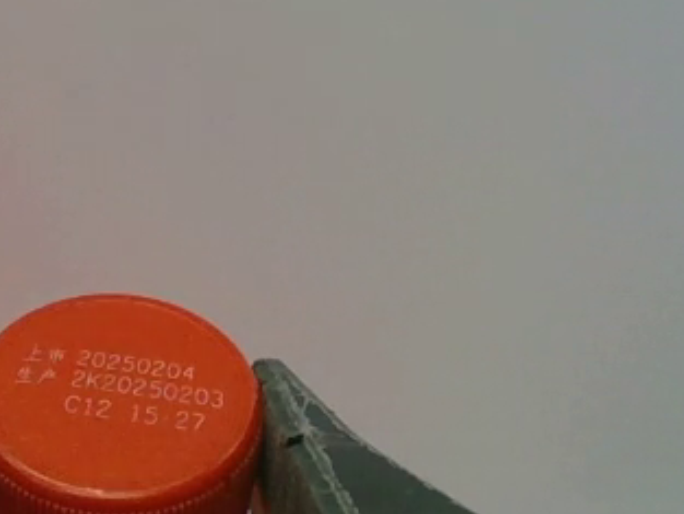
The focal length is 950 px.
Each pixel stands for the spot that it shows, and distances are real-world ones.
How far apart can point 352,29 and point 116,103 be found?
0.114 metres

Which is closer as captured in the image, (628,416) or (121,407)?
(121,407)

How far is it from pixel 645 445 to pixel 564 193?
0.777 feet

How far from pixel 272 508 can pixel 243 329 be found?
0.406 meters

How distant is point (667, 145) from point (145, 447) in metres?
0.491

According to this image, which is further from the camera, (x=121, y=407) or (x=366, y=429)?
(x=366, y=429)

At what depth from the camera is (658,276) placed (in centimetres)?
60.9

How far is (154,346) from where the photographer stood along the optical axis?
12.6 centimetres

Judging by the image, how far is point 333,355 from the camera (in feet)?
1.788

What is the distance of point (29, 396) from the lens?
0.374 ft

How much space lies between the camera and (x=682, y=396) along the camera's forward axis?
68.2cm

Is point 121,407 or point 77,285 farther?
point 77,285

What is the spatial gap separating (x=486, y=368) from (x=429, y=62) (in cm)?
20.9

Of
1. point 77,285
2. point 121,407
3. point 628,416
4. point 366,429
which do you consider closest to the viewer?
point 121,407

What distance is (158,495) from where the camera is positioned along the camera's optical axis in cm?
10.8

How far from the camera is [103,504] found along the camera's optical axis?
0.105 m

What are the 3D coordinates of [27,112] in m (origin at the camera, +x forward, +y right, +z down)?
(0.401, -0.139, -0.064)

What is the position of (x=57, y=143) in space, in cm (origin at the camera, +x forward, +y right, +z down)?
(41.4, -12.9, -5.2)

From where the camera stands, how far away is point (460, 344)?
0.578 meters

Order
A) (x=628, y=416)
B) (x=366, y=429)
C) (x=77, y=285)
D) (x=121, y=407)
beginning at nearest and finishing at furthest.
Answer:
(x=121, y=407) < (x=77, y=285) < (x=366, y=429) < (x=628, y=416)

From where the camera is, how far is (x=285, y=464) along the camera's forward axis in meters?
0.102

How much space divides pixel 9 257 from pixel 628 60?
32.4cm

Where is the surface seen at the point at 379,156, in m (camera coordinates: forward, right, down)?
(0.486, 0.016, -0.050)
